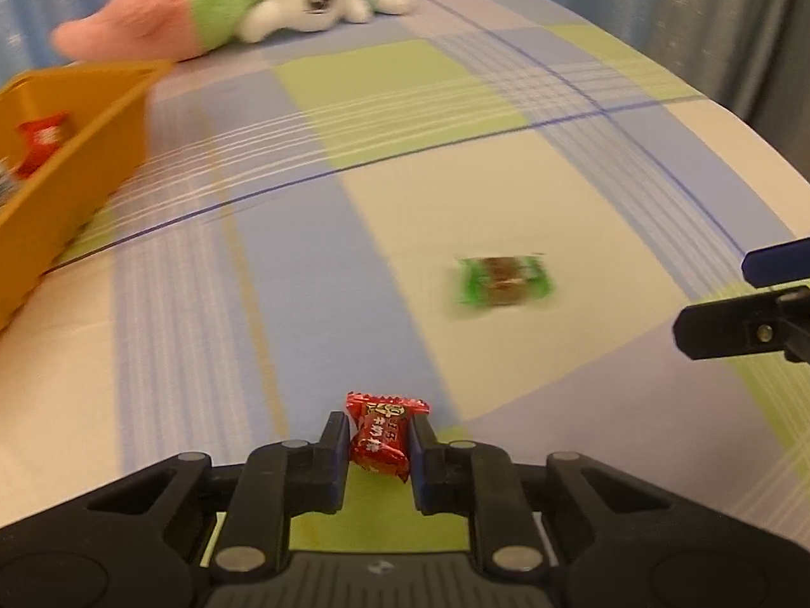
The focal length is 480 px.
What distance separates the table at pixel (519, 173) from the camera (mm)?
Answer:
Roughly 278 millimetres.
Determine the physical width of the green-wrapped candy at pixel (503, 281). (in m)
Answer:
Roughly 0.023 metres.
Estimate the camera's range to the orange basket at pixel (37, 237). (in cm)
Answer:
Roughly 21.6 centimetres.
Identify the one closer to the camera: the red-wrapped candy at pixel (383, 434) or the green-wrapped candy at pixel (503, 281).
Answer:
The red-wrapped candy.
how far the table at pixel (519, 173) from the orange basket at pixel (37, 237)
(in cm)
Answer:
Roughly 29.2 centimetres.
